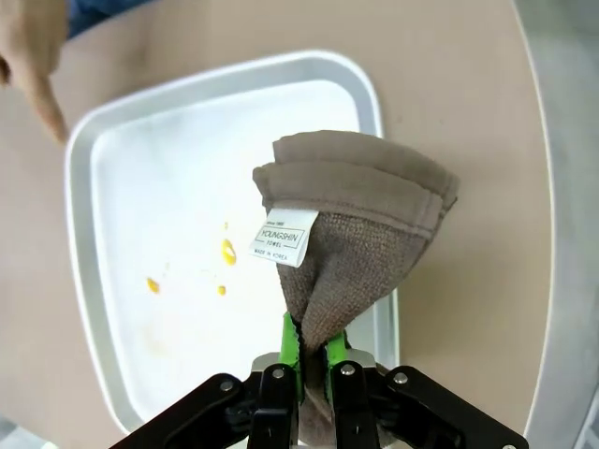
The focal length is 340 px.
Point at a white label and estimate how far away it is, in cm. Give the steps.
Position in the image: (282, 238)
Edges: (274, 260), (290, 209)
Span in pixels = sqrt((290 - 274)^2 + (260 - 209)^2) = 53 px
Real span ≈ 1.9 cm
Distance = focal length * real span / span in pixels = 340 * 1.9 / 53 = 12.2 cm
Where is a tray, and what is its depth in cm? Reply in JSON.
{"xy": [161, 161], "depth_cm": 28.9}
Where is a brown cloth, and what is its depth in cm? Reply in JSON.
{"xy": [384, 198], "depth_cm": 10.8}
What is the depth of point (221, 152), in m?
0.277
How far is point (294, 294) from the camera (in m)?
0.124
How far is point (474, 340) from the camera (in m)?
0.247
